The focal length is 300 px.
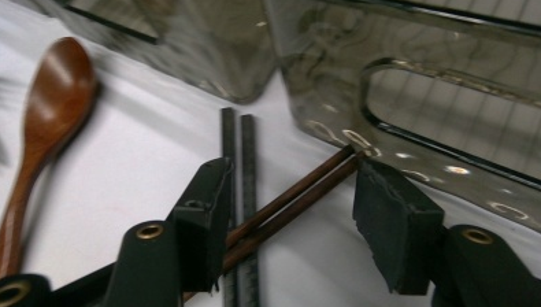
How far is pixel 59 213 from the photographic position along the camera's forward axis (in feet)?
0.464

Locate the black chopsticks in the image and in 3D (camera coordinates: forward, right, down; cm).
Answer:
(248, 152), at (13.2, -1.0, 0.0)

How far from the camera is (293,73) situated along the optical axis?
98 mm

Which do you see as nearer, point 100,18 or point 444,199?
point 444,199

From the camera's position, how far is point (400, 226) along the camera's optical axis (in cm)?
6.9

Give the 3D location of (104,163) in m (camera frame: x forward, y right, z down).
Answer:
(0.147, -0.083, 0.005)

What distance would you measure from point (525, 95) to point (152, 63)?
0.509 ft

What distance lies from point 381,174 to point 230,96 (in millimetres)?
82

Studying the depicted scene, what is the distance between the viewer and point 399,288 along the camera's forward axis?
6.9 cm

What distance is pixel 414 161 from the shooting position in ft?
0.342

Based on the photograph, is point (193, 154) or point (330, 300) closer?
point (330, 300)

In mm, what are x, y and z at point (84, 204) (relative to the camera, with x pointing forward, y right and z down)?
(140, -90, 25)

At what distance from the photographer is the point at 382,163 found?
10.0 cm

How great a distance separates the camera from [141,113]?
0.155 metres

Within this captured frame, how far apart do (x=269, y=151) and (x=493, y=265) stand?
89 millimetres

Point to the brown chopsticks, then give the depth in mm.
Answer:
(296, 195), 117 mm

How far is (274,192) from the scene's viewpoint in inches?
4.84

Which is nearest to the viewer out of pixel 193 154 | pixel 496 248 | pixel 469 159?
pixel 496 248

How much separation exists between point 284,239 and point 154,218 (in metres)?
0.057
